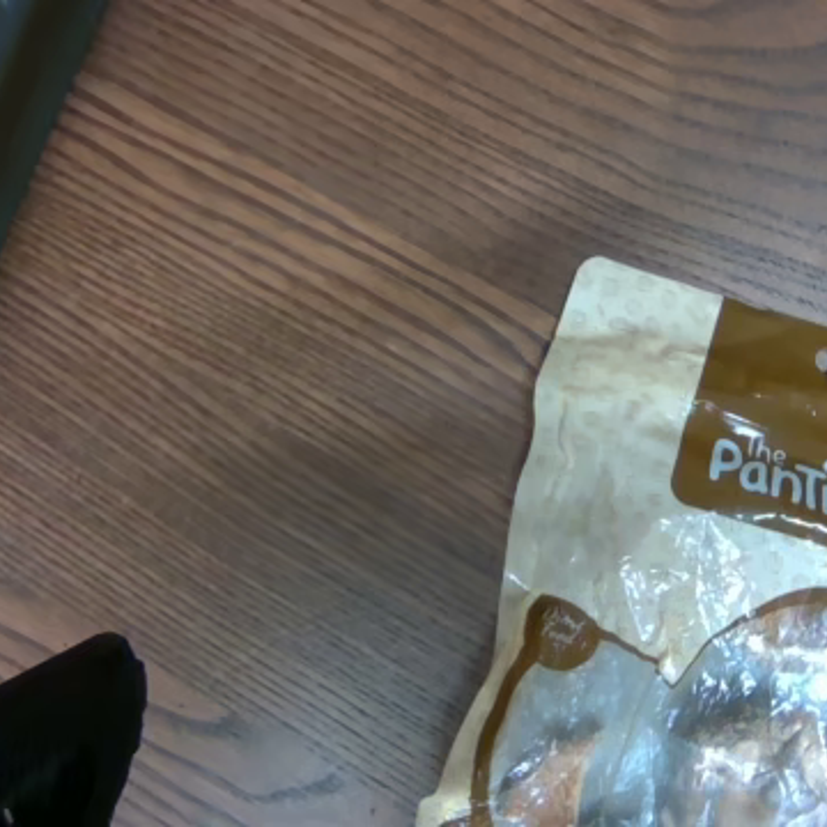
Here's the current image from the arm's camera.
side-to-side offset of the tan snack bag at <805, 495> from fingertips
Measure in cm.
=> Right 7.5 cm
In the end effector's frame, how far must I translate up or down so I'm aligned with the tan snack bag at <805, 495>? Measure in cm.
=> Down 3.4 cm
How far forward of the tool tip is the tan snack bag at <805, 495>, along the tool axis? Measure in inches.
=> Roughly 3.9 in
